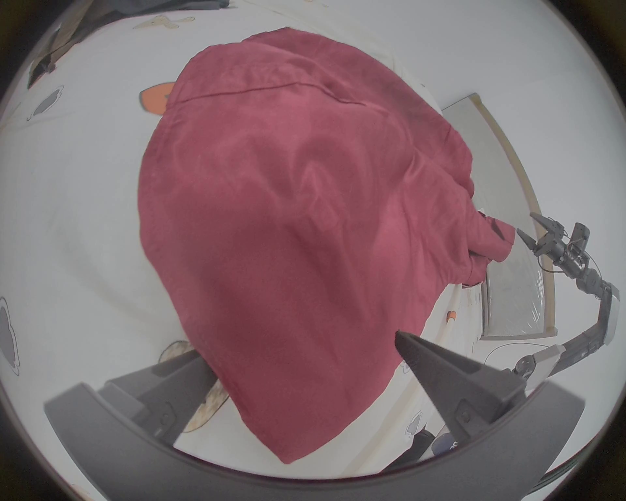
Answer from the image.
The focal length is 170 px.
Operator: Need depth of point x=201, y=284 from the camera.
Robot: Somewhere near 70 mm.
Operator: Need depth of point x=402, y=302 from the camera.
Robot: Somewhere near 143 mm.
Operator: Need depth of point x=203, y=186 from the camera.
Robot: Somewhere near 76 mm.
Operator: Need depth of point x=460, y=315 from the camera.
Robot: Somewhere near 298 mm.
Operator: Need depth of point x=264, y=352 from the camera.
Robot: Somewhere near 77 mm.
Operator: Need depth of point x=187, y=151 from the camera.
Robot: Somewhere near 73 mm.
